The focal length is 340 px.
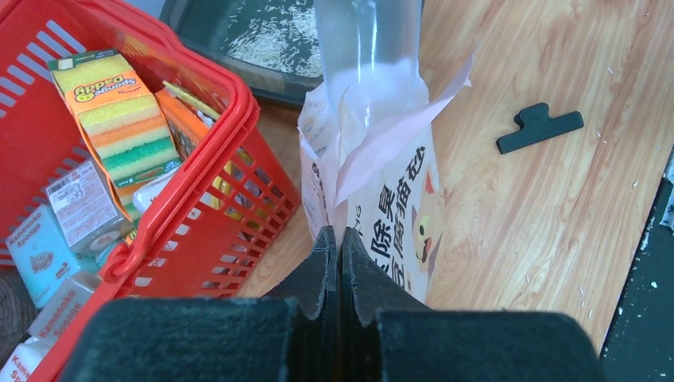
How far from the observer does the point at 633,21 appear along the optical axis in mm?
437

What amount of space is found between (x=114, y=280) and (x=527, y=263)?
394mm

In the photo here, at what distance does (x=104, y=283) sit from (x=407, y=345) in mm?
256

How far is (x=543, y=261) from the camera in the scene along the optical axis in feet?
1.255

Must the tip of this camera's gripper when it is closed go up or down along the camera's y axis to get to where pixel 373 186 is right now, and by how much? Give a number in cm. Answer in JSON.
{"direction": "up", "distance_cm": 2.2}

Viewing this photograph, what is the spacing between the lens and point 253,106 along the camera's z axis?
0.243 m

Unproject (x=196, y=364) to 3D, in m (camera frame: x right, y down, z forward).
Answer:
(-0.013, 0.015, 0.030)

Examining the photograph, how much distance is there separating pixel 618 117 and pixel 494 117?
0.140 meters

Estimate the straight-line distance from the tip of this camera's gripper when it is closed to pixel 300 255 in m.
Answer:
0.310

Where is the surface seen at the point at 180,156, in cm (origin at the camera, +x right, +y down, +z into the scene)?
(-19.0, -4.4, 39.7)

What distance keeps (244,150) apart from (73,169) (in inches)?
11.87

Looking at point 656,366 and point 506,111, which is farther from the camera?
point 506,111

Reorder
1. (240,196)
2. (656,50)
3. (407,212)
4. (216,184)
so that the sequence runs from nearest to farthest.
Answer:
(407,212) < (216,184) < (240,196) < (656,50)

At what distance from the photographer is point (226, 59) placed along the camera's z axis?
438 mm

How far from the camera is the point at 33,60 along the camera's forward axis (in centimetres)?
36.8

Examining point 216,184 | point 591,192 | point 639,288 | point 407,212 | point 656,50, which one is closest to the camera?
point 407,212

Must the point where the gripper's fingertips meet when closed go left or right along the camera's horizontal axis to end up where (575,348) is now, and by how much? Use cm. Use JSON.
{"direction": "right", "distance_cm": 2.3}

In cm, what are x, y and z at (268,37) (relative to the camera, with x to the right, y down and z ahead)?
(-12.3, -25.7, 55.9)

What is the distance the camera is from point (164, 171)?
37.1 cm

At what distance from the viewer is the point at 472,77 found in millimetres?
465

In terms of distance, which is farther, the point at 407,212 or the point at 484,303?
the point at 484,303

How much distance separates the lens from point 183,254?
288 mm

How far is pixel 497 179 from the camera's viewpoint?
1.376 ft

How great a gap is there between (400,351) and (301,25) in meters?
0.598

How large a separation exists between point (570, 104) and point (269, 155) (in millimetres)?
375

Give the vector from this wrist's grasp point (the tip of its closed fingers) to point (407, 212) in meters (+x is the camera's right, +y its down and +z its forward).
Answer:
(0.045, -0.005, 0.085)

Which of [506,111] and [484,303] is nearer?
[484,303]
